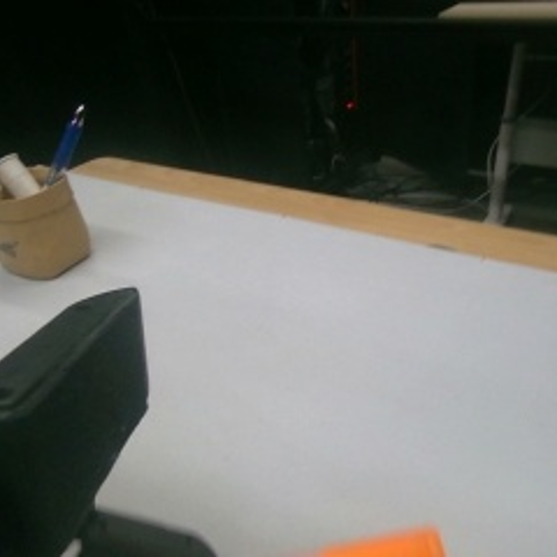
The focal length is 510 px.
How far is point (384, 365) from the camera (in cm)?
32.3
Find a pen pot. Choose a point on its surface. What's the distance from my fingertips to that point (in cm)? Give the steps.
Where the fingertips would meet: at (344, 307), depth: about 11.2 cm
Pen pot: at (35, 228), depth: about 41.3 cm
Ahead = object depth - fingertip depth = 41.3 - 11.2 = 30.1 cm
Right of the fingertips: about -22.9 cm
Down from the fingertips: about -4.7 cm
Total distance = sqrt(ahead^2 + right^2 + down^2) = sqrt(30.1^2 + (-22.9)^2 + (-4.7)^2) = 38.1 cm
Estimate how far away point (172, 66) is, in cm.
145.9
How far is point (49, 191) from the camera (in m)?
0.409
